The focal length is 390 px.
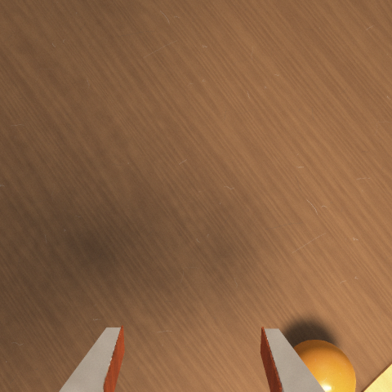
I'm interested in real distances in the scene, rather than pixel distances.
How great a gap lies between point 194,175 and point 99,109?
0.08m

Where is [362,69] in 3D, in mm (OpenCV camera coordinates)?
(117, -89, 280)

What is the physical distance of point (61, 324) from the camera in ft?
0.80

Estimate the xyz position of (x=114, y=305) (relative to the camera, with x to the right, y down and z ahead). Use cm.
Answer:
(-5.2, 7.0, 24.7)

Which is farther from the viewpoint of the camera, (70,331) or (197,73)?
(197,73)

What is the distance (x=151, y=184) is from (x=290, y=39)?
0.14m

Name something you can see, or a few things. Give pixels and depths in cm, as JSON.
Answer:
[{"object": "ball", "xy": [327, 365], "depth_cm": 21.6}]

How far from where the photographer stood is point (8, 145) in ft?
0.84

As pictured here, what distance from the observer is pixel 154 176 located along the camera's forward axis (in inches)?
10.23

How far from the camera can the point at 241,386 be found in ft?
0.81

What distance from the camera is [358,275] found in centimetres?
26.1

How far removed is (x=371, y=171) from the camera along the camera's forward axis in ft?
0.89

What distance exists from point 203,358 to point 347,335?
9.5 cm

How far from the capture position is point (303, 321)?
0.25 m

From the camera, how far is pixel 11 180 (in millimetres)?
253

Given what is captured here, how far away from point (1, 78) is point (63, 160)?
7.2cm
